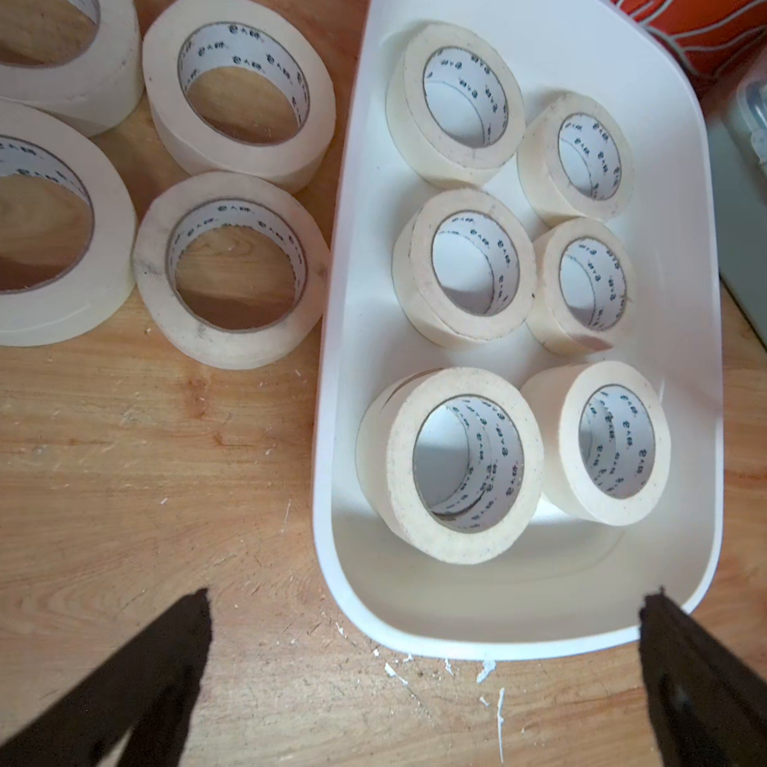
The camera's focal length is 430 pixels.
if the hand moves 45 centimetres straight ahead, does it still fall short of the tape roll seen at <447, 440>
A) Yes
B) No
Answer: B) No
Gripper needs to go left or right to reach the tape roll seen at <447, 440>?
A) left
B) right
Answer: B) right
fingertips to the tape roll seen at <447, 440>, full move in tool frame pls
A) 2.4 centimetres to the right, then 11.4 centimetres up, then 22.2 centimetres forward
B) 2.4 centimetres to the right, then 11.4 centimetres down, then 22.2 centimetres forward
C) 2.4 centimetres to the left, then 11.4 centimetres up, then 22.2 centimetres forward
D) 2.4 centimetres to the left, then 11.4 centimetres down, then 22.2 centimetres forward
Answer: B) 2.4 centimetres to the right, then 11.4 centimetres down, then 22.2 centimetres forward
